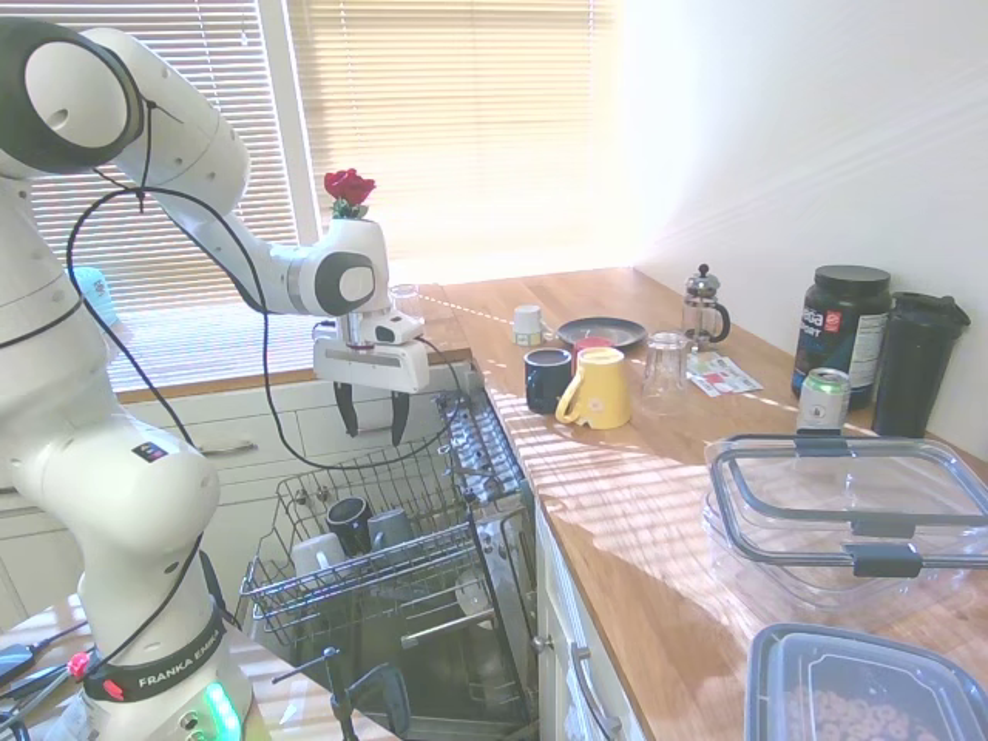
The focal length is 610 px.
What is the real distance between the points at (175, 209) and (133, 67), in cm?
14.4
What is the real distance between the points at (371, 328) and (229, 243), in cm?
21.9
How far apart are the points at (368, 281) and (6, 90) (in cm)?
46.5
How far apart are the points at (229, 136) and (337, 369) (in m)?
0.424
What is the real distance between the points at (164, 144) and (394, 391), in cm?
47.0
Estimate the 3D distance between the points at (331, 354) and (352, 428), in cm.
13.0
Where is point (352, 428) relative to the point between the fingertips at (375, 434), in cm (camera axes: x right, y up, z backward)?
-4.0, 0.9, -0.8
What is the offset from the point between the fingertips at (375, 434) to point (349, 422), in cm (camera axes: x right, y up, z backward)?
-4.3, 2.0, -0.2
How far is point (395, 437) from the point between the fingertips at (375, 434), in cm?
5.0
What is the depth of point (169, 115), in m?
0.551
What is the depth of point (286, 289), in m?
0.800
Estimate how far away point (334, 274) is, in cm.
78.4
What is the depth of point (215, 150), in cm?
59.2
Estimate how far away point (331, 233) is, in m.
0.834
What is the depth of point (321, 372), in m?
0.978
